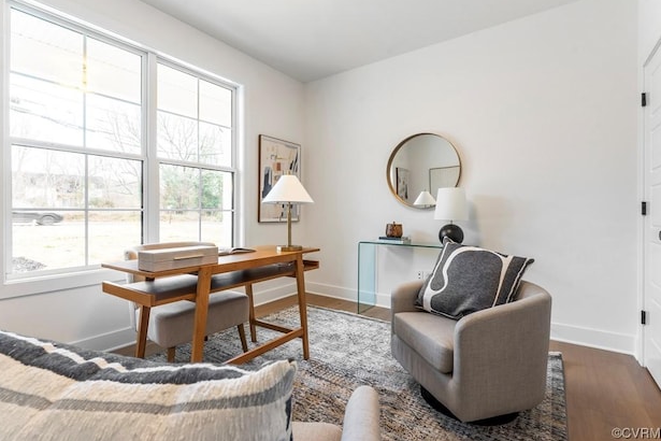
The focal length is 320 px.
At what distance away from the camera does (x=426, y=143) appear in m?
3.28

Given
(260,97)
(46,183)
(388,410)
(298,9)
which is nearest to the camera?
(388,410)

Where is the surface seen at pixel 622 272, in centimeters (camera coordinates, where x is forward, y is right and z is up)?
(240, 225, -40)

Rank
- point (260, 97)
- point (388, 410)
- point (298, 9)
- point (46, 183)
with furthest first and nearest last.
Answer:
point (260, 97) → point (298, 9) → point (46, 183) → point (388, 410)

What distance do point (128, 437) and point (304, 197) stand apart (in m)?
1.88

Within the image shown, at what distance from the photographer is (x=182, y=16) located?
109 inches

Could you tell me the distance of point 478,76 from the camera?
2963mm

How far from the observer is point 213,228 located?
329cm

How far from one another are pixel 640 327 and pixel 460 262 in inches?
62.6

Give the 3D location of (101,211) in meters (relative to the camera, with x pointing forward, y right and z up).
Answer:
(2.46, -1.76, 0.07)

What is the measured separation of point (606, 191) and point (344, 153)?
2529 mm

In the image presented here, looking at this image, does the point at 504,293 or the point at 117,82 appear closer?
the point at 504,293

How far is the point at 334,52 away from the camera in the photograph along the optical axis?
3386 millimetres

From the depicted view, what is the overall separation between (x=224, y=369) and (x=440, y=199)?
268 cm

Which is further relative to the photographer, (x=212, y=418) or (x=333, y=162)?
(x=333, y=162)

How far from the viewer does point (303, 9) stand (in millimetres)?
2647

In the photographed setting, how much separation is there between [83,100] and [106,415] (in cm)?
279

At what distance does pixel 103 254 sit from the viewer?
249 centimetres

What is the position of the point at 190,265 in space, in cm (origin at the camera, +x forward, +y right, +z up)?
(158, -69, -22)

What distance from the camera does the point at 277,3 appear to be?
2.58 m

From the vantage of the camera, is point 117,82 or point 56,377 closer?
point 56,377

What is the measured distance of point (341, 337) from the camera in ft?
8.61

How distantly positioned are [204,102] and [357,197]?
1925 millimetres
